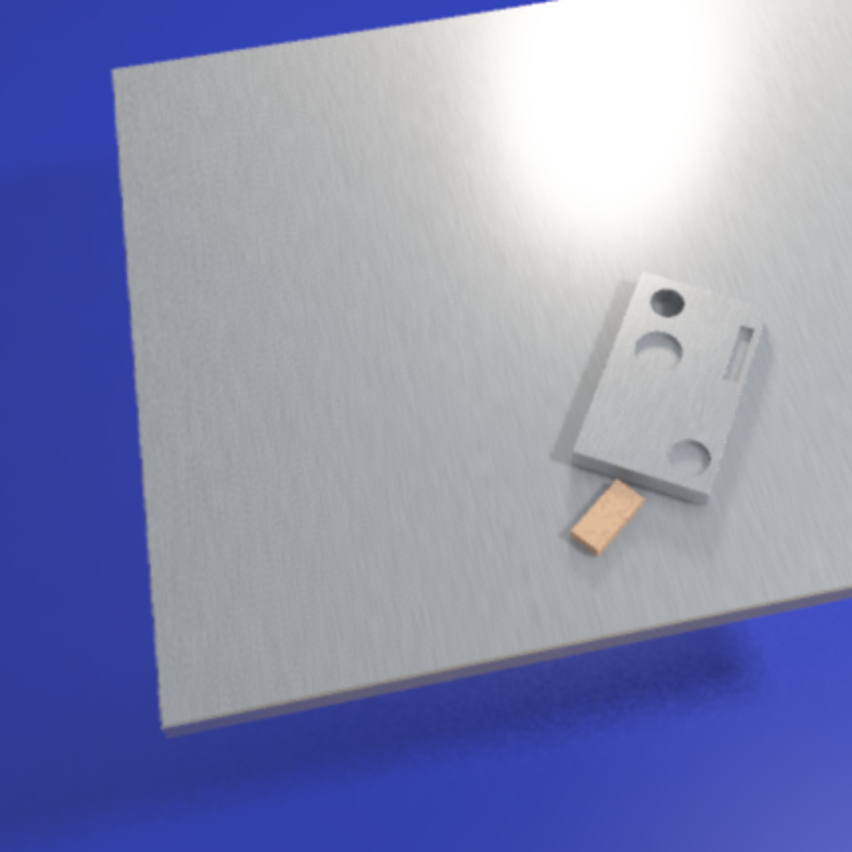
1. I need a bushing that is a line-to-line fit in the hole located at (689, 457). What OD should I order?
3.5 cm.
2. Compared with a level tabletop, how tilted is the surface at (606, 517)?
0 deg.
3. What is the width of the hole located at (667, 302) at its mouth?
3.2 cm.
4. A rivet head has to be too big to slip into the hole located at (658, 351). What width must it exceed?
4.3 cm.
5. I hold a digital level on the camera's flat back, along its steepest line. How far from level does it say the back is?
29 deg.
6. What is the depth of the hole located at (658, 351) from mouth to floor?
0.6 cm.
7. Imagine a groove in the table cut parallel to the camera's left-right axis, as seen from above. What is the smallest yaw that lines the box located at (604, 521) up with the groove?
48 deg.
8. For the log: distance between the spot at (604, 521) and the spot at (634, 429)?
8.6 cm.
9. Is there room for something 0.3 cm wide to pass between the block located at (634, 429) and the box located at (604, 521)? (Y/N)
Y.
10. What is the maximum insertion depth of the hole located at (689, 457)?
0.7 cm.
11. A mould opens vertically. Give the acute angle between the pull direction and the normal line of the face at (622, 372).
0 deg.
